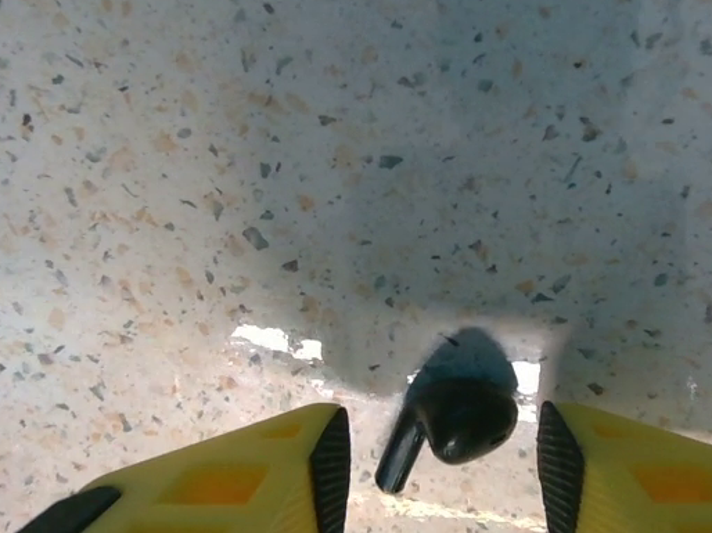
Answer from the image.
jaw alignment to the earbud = right 0.1 inches, up 0.2 inches
